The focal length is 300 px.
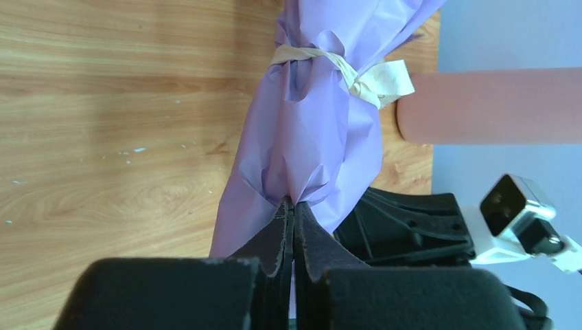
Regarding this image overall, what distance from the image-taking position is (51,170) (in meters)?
0.212

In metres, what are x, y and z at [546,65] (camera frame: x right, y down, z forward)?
(0.444, -0.181, 0.520)

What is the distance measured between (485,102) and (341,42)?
34.5 cm

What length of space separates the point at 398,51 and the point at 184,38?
14.63 inches

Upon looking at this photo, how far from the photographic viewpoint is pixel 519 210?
218mm

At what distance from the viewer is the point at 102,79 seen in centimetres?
22.6

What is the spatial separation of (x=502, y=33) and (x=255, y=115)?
620 millimetres

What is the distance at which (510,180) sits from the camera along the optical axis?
235 mm

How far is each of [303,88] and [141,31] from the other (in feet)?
0.558

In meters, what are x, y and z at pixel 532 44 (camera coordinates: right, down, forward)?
(0.427, -0.223, 0.529)

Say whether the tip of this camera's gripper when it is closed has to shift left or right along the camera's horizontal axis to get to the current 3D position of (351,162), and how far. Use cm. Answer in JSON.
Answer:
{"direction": "right", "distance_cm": 3.7}

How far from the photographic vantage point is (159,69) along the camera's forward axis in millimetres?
253

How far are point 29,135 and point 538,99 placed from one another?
20.78 inches

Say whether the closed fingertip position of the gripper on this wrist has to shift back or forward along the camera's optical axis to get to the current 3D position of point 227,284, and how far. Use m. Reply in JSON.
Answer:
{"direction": "back", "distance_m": 0.118}

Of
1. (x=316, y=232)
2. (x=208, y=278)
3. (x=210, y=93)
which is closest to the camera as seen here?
(x=208, y=278)

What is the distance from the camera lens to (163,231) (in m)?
0.272

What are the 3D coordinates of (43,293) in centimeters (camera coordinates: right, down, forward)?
(-18.8, 9.3, 21.8)

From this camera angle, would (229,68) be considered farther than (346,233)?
Yes

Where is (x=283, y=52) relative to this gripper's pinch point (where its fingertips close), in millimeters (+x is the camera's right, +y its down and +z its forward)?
(-6, -83, 19)

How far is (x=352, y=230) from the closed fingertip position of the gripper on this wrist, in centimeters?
11.0

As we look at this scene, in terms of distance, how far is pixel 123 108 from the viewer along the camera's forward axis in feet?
0.783

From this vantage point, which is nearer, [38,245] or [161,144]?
[38,245]

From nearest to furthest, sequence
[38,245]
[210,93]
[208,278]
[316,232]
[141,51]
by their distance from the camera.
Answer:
[208,278]
[316,232]
[38,245]
[141,51]
[210,93]

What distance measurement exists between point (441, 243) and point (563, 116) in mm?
290

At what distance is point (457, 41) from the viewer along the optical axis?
0.615m

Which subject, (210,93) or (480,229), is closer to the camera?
(480,229)

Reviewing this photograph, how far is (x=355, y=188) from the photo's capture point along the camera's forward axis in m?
0.191
